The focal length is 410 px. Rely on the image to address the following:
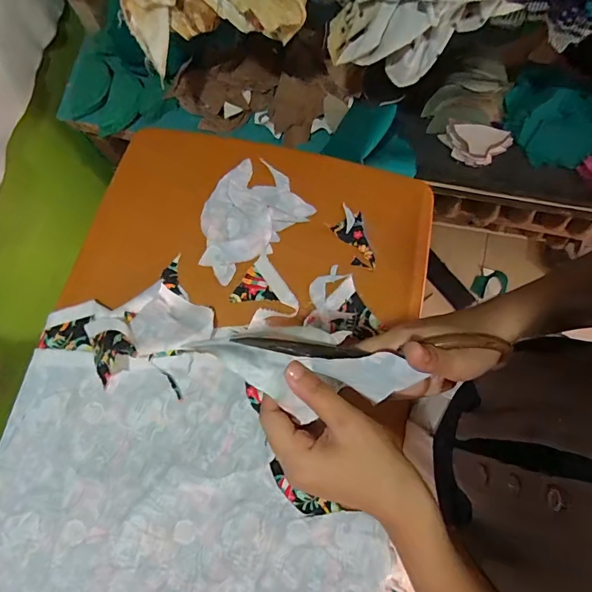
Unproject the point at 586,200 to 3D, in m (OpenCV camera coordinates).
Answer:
(0.479, -0.158, 0.685)

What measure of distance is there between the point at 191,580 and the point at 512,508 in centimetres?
38.4

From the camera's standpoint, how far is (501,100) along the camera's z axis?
68.9 centimetres

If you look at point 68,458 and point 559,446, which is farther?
point 68,458

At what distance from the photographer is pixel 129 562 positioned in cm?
47.9

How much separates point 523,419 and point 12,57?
35.94 inches

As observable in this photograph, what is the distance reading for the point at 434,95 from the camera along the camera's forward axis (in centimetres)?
69.3

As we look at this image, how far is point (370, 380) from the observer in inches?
11.60

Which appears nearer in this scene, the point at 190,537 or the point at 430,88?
the point at 190,537

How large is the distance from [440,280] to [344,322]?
0.80 metres

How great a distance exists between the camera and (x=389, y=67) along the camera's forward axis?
0.55 m

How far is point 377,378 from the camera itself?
0.29m

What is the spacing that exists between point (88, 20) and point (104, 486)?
0.81 meters

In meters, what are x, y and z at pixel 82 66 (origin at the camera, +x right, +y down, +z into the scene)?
(-0.399, -0.430, 0.776)

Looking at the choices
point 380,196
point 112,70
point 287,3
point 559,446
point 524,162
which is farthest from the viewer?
point 112,70

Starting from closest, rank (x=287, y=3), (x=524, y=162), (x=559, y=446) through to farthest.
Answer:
(x=559, y=446), (x=287, y=3), (x=524, y=162)

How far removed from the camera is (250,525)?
0.48 meters

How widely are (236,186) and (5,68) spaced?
0.47 meters

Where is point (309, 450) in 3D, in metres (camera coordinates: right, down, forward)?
(0.008, 0.093, 0.250)

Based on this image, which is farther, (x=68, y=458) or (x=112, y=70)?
(x=112, y=70)

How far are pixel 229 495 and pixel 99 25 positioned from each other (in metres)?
0.85

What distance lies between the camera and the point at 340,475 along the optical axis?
9.63 inches

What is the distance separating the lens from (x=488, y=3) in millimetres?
461
